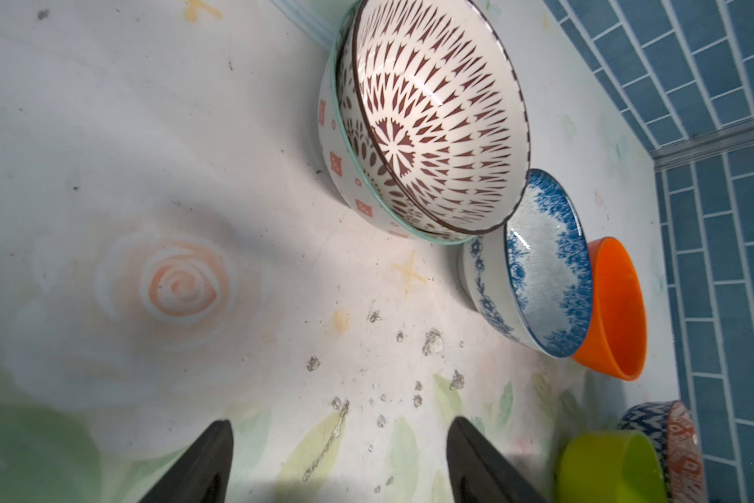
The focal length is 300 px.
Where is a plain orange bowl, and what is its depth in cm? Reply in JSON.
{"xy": [604, 352], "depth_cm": 22.1}
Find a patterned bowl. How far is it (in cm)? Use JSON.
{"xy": [526, 264], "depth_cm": 24.1}
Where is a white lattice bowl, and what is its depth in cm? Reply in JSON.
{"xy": [355, 189], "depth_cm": 13.6}
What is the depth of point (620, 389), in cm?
38.2
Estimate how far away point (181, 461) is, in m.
0.075
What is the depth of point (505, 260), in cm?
17.0
